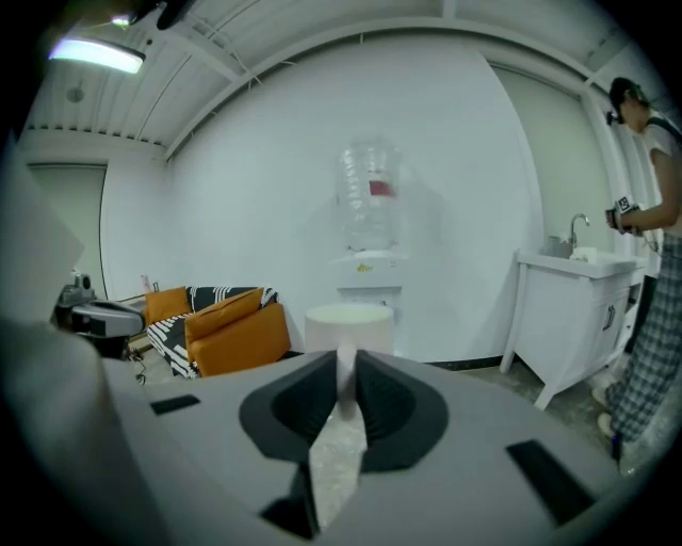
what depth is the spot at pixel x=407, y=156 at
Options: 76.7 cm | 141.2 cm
76.7 cm
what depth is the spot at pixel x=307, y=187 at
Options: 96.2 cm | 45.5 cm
96.2 cm
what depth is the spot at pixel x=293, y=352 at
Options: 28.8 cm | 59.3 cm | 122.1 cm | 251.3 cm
122.1 cm
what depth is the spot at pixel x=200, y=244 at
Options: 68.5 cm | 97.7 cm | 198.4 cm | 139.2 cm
139.2 cm
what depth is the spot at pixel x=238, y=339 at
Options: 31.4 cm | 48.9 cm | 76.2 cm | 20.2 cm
76.2 cm
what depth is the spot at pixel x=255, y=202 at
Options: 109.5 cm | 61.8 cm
109.5 cm
